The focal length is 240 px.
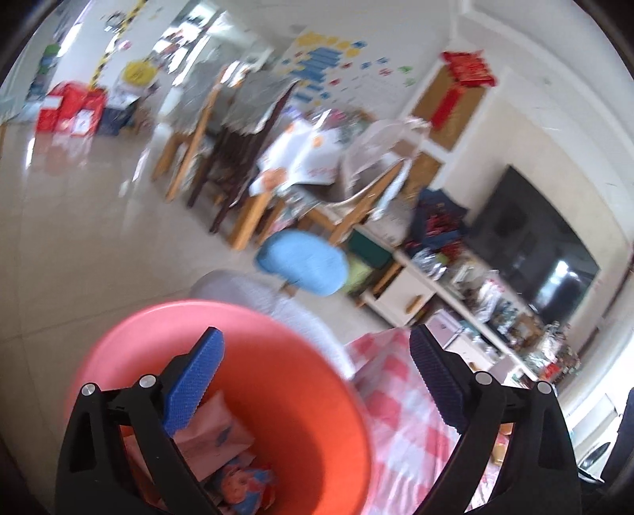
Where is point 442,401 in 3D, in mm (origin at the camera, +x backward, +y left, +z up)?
(-69, -45, -50)

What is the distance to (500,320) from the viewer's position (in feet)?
4.38

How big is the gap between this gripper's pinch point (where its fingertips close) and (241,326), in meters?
0.10

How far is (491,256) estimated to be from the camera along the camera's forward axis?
1360 mm

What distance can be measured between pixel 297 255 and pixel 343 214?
786 millimetres

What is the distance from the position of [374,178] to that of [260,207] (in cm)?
61.5

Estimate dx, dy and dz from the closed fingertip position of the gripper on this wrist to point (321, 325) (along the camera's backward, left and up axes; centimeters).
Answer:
(-18.9, -0.3, -5.0)

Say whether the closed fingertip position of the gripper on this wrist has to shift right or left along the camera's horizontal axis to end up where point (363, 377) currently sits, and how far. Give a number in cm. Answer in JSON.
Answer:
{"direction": "right", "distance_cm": 7.0}

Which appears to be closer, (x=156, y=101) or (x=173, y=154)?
(x=173, y=154)

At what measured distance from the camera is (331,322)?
4.144 ft

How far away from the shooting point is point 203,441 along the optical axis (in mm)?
179

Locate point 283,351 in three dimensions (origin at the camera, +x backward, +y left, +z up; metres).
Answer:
(-0.211, 0.032, -0.082)

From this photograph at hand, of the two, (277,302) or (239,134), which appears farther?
(239,134)

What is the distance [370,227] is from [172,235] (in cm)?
118.8

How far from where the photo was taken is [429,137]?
1465mm

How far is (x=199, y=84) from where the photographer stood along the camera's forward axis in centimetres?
101.4

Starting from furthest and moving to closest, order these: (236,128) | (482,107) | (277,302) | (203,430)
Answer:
(482,107)
(236,128)
(277,302)
(203,430)

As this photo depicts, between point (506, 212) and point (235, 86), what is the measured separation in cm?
190.1

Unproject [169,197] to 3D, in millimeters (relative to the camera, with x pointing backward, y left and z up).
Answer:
(-1284, 939, 406)

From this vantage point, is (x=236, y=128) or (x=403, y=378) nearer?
(x=403, y=378)

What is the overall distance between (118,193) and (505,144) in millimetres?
2588

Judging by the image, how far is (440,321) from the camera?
1.28 m

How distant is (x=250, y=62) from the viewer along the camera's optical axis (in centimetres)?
326.1

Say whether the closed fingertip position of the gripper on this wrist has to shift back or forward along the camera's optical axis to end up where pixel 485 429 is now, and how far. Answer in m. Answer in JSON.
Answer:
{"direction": "back", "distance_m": 0.089}

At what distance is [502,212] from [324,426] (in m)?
1.73

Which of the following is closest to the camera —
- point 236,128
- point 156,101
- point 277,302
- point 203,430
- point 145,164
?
point 203,430

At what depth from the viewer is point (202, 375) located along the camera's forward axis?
0.08 m
